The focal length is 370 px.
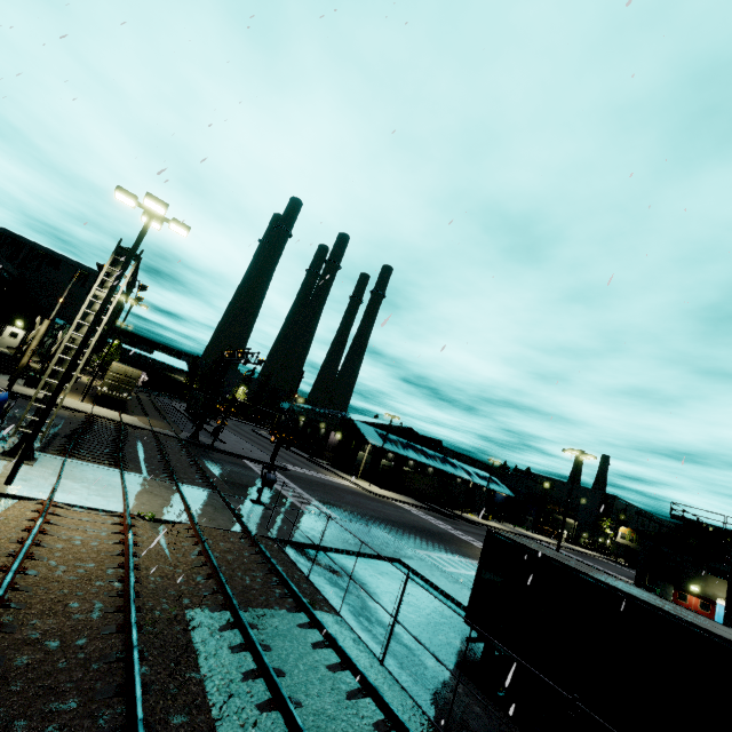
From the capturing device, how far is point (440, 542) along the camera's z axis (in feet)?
93.4

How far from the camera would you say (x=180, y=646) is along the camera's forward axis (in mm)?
6984

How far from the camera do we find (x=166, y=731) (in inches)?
203

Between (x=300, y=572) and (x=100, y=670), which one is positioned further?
(x=300, y=572)

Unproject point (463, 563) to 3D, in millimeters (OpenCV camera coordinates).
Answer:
(6446, 13005, 24125)

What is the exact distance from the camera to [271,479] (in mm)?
19125

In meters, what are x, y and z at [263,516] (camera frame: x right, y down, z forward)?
(-4.85, 7.12, 17.33)

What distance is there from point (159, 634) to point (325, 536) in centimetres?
1121

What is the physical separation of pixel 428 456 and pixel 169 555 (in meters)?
55.1

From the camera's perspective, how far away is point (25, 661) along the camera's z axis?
17.9ft

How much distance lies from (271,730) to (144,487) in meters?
12.3

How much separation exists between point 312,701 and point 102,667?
3609mm

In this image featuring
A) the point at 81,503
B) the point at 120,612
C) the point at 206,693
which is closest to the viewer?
the point at 206,693

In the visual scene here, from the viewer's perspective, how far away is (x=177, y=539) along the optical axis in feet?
38.4

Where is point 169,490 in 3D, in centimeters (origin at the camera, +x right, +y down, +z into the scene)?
(-867, 548, 1617)

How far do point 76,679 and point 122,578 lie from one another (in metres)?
3.06

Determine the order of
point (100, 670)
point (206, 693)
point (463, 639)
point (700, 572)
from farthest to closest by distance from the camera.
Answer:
point (700, 572)
point (463, 639)
point (206, 693)
point (100, 670)

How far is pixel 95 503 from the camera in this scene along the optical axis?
1193 centimetres

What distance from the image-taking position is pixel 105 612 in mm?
7062

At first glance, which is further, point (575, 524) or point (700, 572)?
point (575, 524)

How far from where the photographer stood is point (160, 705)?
5512mm

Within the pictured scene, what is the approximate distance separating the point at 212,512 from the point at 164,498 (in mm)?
1986

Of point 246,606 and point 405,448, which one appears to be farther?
point 405,448
